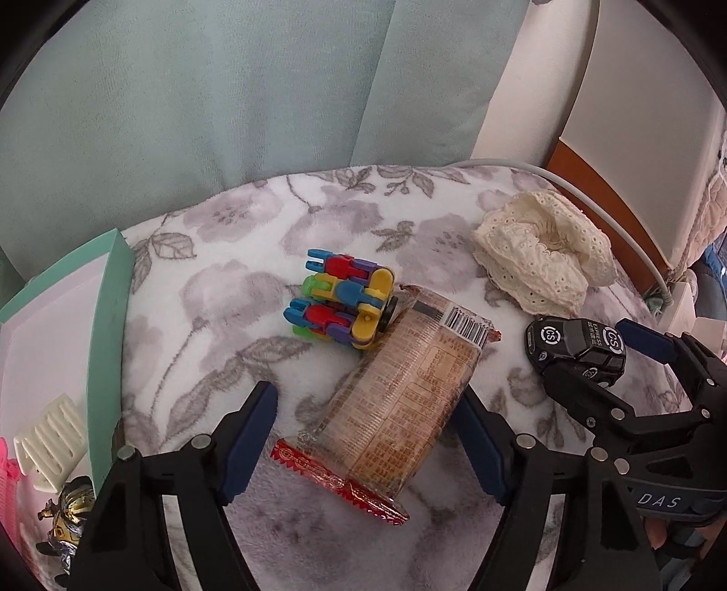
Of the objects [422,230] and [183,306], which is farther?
[422,230]

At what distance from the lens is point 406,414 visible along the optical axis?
0.294 ft

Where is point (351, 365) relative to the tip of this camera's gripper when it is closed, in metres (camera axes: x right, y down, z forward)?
(-0.004, -0.011, -0.007)

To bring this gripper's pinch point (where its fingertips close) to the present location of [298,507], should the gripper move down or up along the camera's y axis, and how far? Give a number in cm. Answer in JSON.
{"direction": "down", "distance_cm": 4.2}

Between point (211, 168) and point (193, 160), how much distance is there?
1.6 centimetres

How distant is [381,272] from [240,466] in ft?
0.278

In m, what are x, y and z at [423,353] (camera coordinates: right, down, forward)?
(0.023, 0.015, 0.102)

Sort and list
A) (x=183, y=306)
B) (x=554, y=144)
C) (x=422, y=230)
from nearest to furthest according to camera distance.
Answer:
(x=183, y=306) → (x=422, y=230) → (x=554, y=144)

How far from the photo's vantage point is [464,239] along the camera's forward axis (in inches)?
6.78

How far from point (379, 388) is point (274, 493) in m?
0.062

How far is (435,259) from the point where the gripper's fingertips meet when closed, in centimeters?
8.5

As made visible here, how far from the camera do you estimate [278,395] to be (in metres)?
0.114

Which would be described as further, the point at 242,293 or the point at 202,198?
the point at 202,198

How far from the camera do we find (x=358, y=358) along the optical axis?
0.126 m

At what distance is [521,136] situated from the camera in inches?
9.11

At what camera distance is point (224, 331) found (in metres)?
0.129

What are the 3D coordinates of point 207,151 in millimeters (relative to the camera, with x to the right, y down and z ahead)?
(-109, -114, 151)

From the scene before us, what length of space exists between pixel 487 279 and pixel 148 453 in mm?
207

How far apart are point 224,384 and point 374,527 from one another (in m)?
0.090

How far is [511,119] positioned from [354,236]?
0.768ft

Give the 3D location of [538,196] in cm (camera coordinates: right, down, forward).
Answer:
(11.1, -7.3, 14.0)

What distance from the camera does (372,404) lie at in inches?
3.62

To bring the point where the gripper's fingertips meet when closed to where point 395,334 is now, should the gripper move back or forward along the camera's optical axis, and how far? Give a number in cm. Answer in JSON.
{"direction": "back", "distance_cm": 2.4}

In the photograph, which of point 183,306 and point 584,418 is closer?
point 584,418

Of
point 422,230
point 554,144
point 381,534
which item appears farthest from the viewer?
point 554,144

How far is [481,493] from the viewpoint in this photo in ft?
0.305

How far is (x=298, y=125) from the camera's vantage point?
0.162 meters
